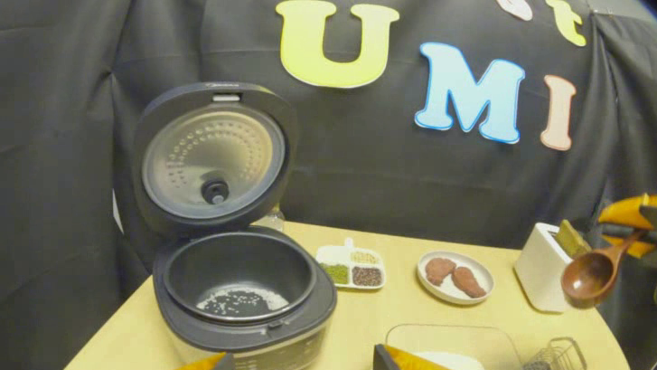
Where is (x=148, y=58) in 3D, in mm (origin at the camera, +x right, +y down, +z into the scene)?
(-551, -482, 706)

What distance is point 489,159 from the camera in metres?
0.856

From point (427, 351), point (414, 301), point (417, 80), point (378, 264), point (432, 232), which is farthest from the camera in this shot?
point (432, 232)

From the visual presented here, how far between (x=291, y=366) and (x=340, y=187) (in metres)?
0.621

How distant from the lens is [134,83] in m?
0.722

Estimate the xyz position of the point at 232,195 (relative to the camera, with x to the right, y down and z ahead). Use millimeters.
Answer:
(-151, 17, 440)

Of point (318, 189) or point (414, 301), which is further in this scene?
point (318, 189)

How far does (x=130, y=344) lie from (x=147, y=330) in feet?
0.156

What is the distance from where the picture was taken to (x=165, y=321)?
265mm

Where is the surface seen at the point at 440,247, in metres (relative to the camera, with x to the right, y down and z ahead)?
(0.356, 0.213, 0.841)

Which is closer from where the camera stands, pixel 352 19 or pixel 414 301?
pixel 414 301

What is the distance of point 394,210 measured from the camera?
891 millimetres

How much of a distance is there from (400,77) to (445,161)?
1.054 feet

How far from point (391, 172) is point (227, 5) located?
2.581 feet

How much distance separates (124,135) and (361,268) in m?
0.854

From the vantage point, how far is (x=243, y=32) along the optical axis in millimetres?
725

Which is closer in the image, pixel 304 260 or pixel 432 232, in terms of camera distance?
pixel 304 260

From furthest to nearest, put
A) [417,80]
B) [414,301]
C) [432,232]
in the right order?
[432,232], [417,80], [414,301]

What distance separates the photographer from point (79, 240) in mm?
607

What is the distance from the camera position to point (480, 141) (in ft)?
2.753

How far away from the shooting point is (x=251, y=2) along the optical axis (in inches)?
27.43

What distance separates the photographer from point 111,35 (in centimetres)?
61.3

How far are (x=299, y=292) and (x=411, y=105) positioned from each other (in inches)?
26.36
